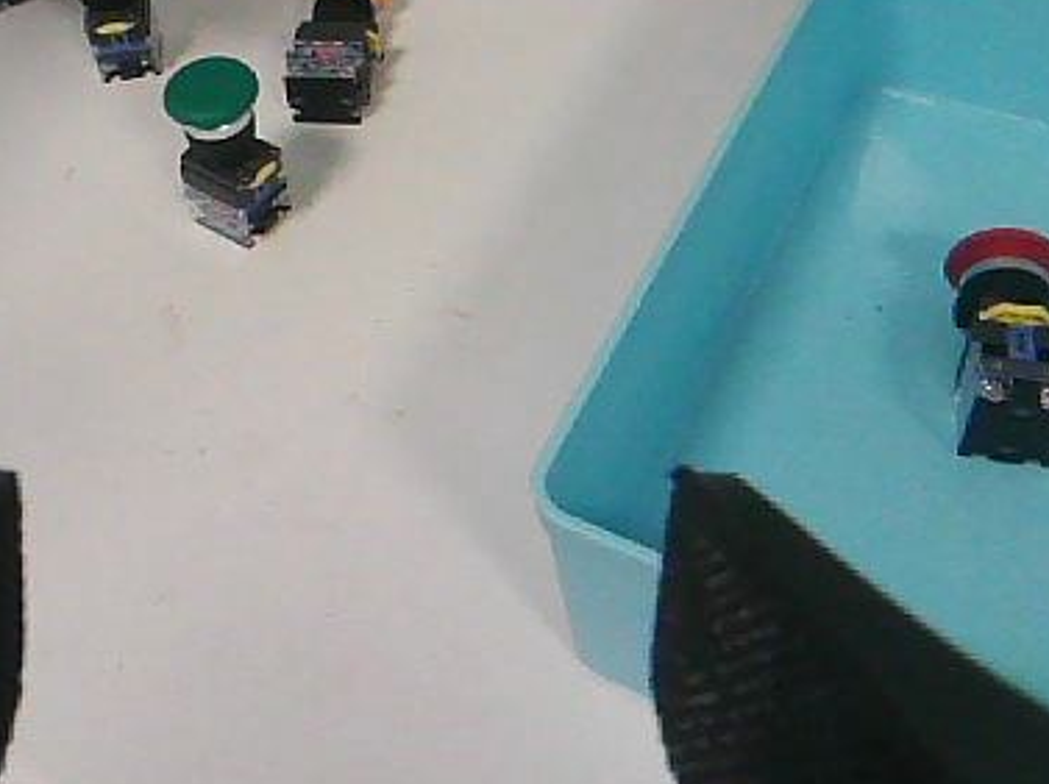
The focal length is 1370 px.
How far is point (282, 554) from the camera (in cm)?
48.3
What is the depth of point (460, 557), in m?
0.474
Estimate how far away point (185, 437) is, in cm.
52.2
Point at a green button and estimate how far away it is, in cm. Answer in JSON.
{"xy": [215, 90], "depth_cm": 54.1}
